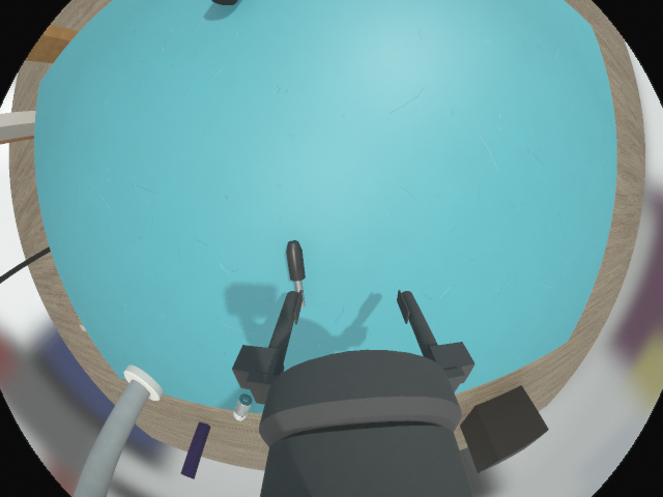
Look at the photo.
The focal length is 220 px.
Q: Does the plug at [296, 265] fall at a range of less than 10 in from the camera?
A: Yep.
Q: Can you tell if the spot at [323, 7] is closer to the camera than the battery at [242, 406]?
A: Yep.
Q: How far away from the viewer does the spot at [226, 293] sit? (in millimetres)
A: 197 mm.
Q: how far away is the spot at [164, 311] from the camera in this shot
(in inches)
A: 8.2 in.
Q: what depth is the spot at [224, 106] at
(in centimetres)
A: 13.7 cm.
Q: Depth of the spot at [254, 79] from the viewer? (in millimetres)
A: 130 mm.
